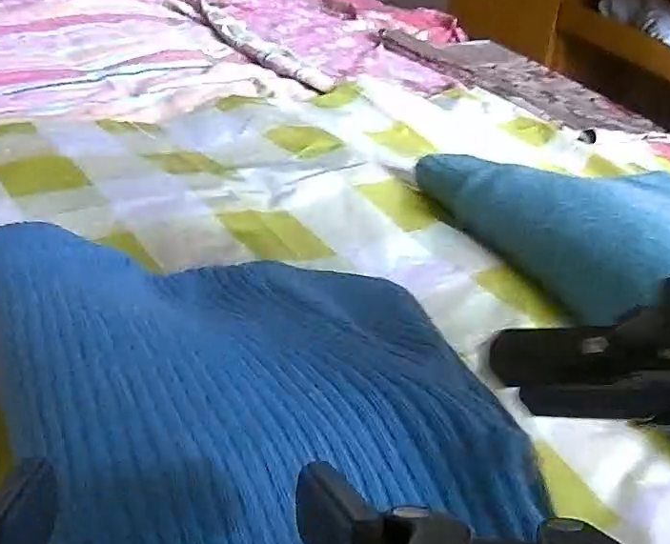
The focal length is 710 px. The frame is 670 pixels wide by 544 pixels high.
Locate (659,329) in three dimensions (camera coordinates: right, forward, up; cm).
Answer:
(9.1, 18.2, -1.4)

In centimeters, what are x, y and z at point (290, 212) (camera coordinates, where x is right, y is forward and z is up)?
(-2.8, 45.9, 3.8)

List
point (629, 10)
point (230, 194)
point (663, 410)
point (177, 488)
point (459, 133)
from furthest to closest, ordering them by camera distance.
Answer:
point (629, 10) → point (459, 133) → point (230, 194) → point (663, 410) → point (177, 488)

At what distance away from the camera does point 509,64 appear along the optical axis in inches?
42.45

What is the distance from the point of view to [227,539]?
0.586ft

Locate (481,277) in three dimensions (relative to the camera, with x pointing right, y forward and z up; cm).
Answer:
(8.9, 42.5, -0.3)

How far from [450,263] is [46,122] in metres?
0.333

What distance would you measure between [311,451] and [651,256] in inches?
9.68

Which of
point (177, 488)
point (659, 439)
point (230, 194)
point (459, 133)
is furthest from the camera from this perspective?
point (459, 133)

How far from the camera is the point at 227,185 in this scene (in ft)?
1.552

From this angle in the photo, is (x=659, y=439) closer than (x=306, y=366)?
No

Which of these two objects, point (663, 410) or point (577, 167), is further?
point (577, 167)

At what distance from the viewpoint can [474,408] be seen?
245 millimetres

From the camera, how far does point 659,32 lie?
1.311m

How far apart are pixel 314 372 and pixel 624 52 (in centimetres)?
139.0

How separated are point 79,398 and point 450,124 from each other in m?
0.522

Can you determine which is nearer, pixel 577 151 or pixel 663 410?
pixel 663 410

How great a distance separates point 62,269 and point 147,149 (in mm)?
251

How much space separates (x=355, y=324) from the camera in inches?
11.12

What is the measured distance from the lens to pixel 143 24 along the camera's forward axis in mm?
852

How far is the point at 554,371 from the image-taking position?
0.697 feet

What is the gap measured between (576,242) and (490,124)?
37.8 centimetres

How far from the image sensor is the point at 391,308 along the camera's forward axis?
11.83 inches
